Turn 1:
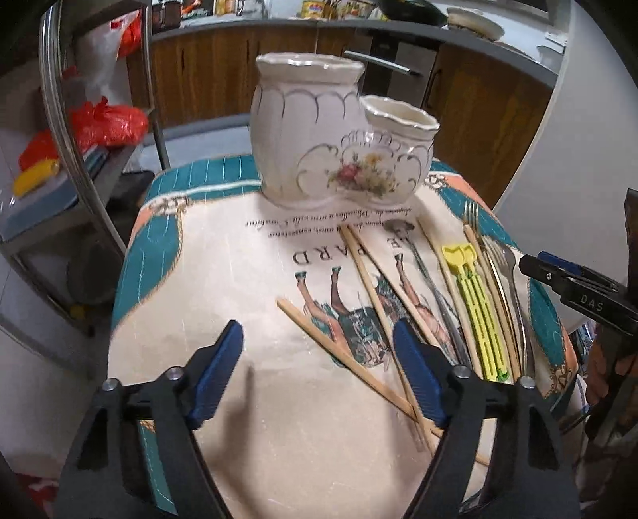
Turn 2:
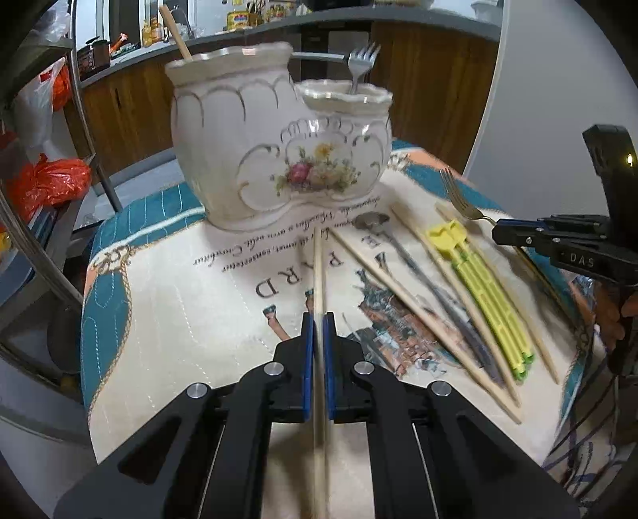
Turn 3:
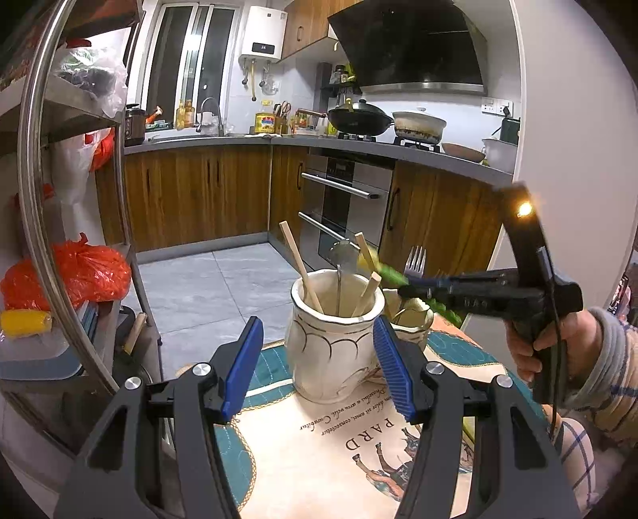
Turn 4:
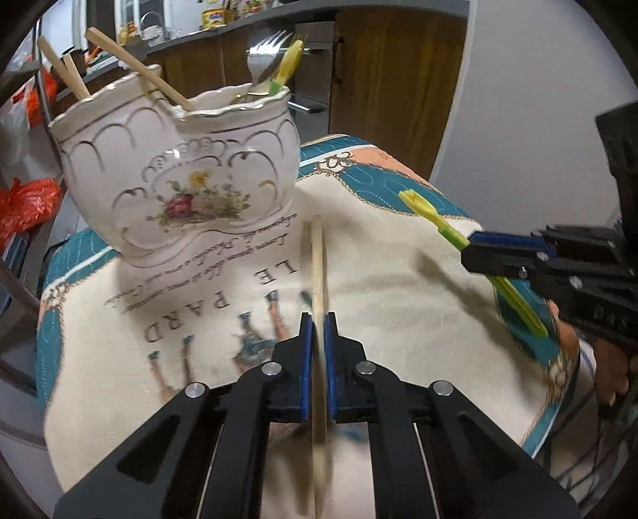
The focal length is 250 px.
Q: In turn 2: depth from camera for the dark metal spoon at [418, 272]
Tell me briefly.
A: Approximately 16.5 centimeters.
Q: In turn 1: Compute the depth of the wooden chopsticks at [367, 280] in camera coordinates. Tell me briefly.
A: 18.1 centimeters or so.
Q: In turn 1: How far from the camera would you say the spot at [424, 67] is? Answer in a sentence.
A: It's about 53.5 centimeters away.
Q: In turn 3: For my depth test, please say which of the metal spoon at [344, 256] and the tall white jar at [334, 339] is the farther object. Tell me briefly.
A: Probably the metal spoon.
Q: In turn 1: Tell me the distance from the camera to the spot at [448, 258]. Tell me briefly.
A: Estimated at 20.3 centimeters.
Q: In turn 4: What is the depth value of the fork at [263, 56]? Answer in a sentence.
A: Its depth is about 13.5 centimeters.
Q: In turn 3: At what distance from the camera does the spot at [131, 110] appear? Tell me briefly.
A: Roughly 98.9 centimeters.
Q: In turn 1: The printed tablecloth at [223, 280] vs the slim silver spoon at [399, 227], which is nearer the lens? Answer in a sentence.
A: The printed tablecloth sits closer.
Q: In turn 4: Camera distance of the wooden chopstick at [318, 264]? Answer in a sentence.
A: Its depth is about 15.7 centimeters.
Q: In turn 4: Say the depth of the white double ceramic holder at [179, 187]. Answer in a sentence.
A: It's 12.9 centimeters away.
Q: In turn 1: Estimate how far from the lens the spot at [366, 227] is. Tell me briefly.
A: Depth: 21.9 centimeters.
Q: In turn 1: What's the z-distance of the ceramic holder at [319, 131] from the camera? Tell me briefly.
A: 15.7 centimeters.
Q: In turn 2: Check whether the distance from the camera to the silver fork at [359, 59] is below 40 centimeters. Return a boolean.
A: true
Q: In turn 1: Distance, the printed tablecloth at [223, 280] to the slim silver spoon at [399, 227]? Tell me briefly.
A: approx 16.4 centimeters
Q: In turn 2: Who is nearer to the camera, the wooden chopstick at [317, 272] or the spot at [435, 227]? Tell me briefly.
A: The wooden chopstick at [317, 272], I think.
